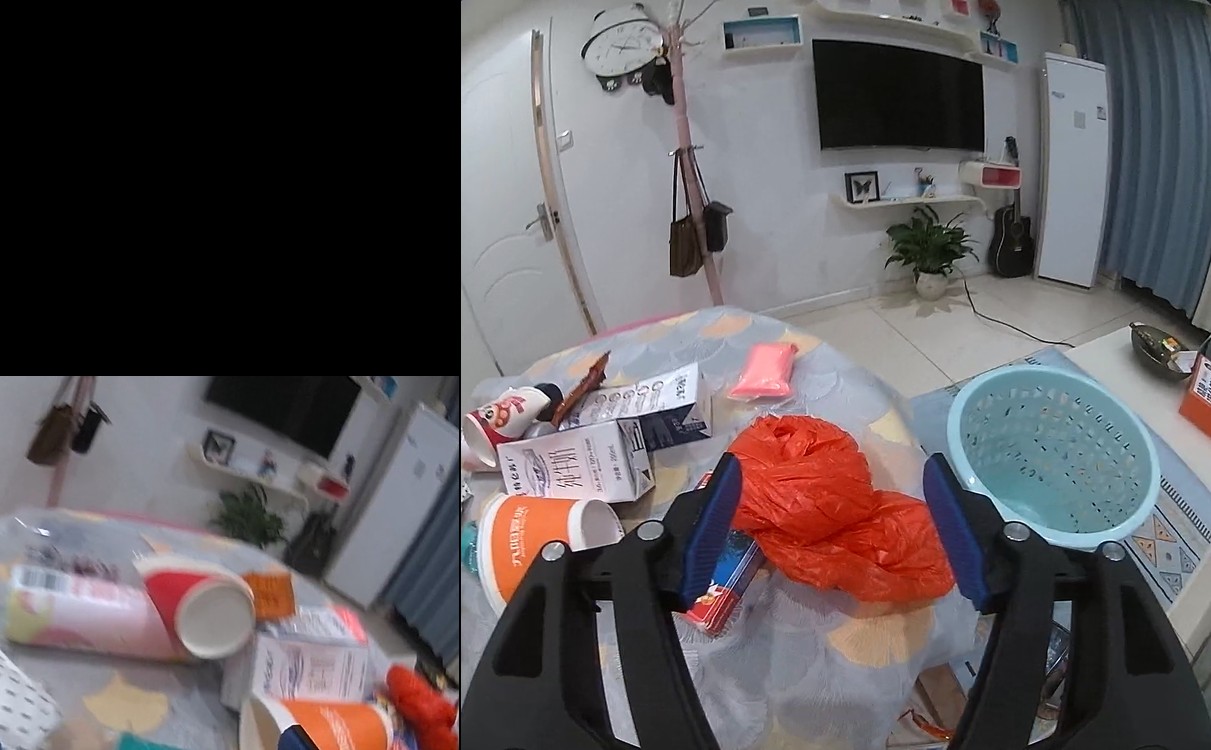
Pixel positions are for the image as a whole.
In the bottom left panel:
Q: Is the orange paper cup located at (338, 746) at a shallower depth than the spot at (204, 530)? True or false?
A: True
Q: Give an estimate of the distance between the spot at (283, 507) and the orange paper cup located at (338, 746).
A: Approximately 7.9 feet
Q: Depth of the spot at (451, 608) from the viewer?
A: Approximately 8.3 feet
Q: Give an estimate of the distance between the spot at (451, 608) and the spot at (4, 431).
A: Approximately 10.3 feet
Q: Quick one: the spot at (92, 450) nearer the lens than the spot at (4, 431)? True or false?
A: False
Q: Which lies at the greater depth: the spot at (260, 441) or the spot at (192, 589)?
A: The spot at (260, 441)
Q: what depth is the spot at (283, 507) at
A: Approximately 8.3 feet
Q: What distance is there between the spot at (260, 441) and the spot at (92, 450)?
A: Approximately 3.3 feet
